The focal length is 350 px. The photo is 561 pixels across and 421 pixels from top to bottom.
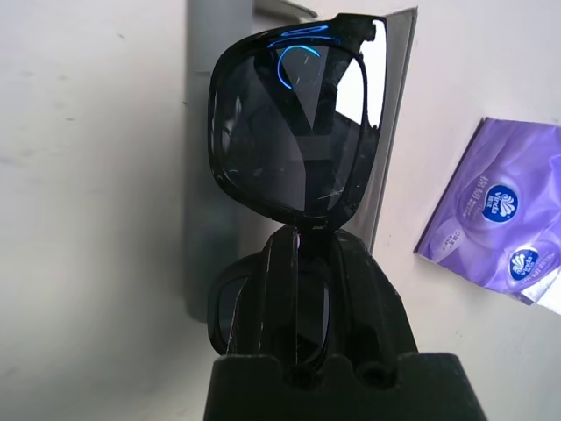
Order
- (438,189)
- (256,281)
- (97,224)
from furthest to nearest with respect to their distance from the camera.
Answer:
(438,189) → (97,224) → (256,281)

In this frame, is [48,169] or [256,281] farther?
[48,169]

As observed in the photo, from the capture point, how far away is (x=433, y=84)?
0.751ft

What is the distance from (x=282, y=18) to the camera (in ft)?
0.539

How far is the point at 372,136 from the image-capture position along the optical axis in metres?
0.112

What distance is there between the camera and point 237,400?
0.183 ft

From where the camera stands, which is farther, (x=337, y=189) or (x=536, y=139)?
(x=536, y=139)

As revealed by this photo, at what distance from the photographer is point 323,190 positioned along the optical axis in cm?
11.9

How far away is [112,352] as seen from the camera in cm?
17.8

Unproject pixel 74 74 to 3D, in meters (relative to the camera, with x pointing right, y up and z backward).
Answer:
(-0.078, 0.052, -0.132)

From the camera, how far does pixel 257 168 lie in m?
0.117

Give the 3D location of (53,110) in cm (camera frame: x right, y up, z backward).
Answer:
(-8.6, 3.8, -13.3)

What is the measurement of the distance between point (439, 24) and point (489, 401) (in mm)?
498

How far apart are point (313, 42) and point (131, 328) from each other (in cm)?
16.0

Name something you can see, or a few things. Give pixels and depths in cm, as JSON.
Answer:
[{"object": "black sunglasses", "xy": [294, 150], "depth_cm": 11.4}]

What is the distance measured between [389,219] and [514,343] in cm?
34.8

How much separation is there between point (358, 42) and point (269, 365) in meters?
0.091

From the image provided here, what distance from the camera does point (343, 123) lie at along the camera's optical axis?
0.363 feet
